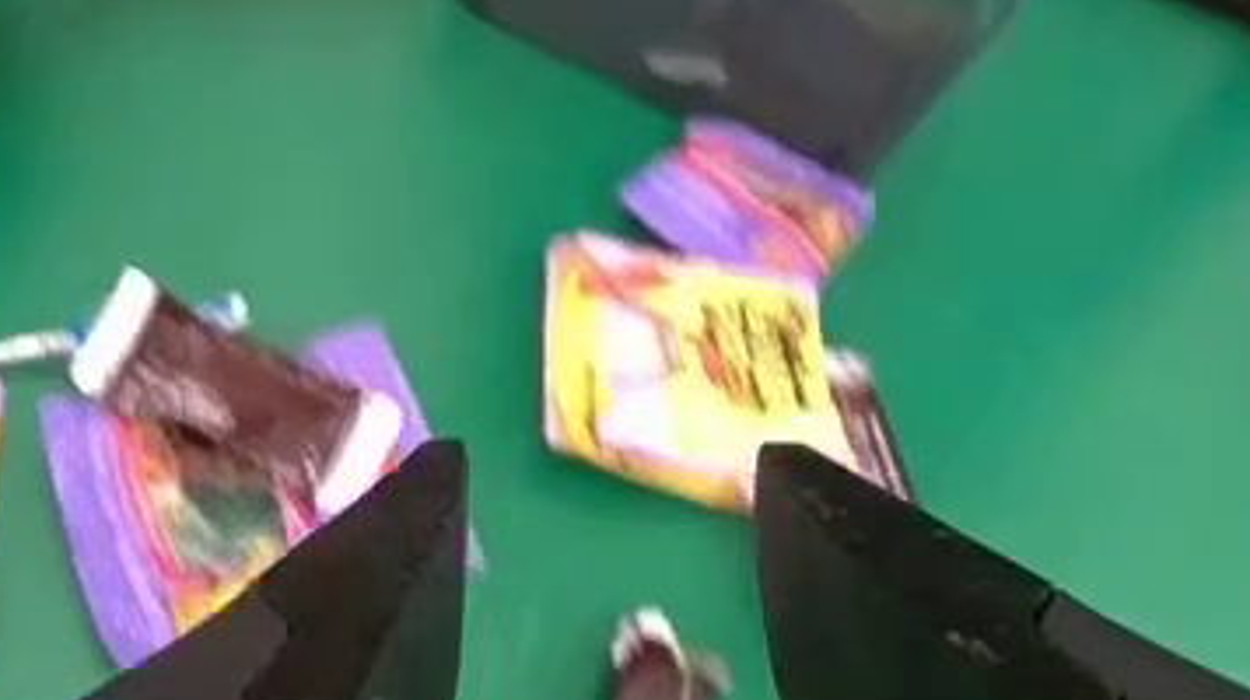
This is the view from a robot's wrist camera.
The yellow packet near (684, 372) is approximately 0.086 m in width.
